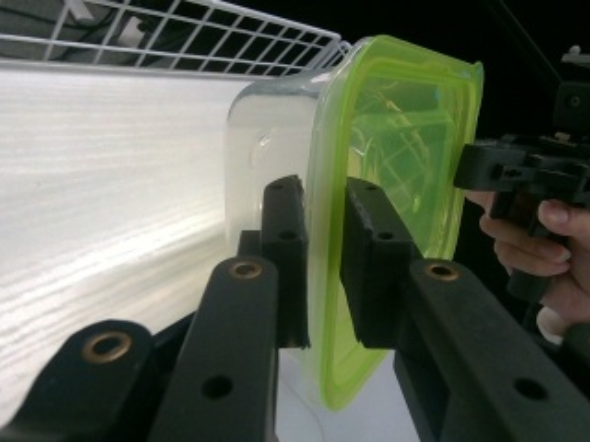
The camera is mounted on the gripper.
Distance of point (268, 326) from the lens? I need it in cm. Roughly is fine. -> 6
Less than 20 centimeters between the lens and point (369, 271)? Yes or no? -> yes
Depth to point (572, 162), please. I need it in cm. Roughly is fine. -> 22
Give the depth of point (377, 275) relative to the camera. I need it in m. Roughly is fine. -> 0.09
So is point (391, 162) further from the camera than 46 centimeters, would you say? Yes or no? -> no
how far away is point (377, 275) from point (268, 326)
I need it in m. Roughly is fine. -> 0.03
